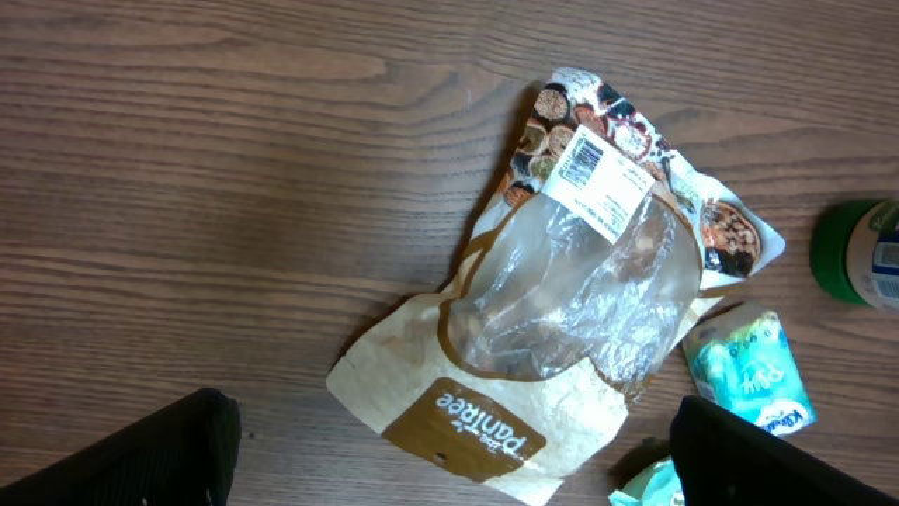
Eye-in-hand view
Prompt: To reach the brown paper bag at pixel [464, 413], which vertical direction in the picture must the white barcode sticker travel?
Response: Down

Prompt: Does the white barcode sticker span more than 3cm in width? (Y/N)
Response: Y

Prompt: left or right: which way should the white barcode sticker move to be centred horizontally in the shot?
Response: Left

